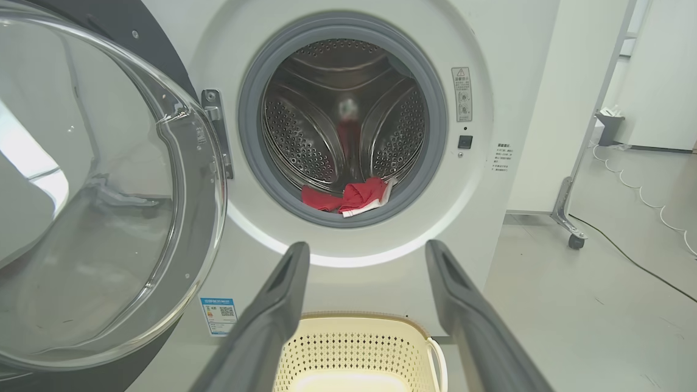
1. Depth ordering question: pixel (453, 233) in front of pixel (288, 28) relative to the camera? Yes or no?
No
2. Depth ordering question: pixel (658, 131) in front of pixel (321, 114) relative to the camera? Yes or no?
No
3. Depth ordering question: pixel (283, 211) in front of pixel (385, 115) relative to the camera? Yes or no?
Yes
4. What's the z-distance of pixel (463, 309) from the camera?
About 7.5 centimetres
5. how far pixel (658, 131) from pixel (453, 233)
About 329.0 centimetres
